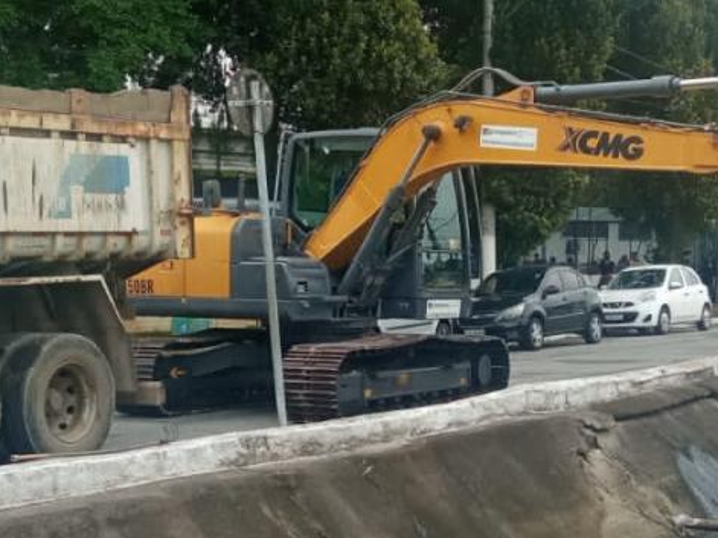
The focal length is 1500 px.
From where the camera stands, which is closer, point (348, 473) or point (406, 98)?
point (348, 473)

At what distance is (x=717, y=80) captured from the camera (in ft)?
40.4

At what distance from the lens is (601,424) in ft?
41.9

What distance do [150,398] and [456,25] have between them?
21397 mm

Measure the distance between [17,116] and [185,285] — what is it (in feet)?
13.0

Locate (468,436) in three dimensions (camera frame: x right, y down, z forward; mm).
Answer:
(811, 1238, 11036)

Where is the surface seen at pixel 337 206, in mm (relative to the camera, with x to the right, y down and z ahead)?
(-206, -607, 14818)

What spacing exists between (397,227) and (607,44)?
17563 mm

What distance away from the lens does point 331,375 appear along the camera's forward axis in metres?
13.8

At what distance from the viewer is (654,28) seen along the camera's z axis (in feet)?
115

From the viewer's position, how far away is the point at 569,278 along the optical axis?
29.3 m

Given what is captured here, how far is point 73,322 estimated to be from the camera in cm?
1224

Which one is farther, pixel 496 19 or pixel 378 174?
pixel 496 19

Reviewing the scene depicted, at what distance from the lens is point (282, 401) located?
12.5 m

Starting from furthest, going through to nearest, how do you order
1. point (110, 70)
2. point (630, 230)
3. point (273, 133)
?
point (630, 230), point (273, 133), point (110, 70)

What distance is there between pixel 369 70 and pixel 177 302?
11.7m

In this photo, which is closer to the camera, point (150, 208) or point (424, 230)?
point (150, 208)

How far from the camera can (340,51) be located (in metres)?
25.7

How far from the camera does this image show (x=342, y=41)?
25731mm

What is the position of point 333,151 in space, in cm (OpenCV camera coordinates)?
(-27, -125, 1618)

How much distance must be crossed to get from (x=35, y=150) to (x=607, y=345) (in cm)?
1946

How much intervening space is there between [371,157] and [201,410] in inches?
122

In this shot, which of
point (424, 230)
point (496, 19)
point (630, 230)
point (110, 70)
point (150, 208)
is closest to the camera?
point (150, 208)
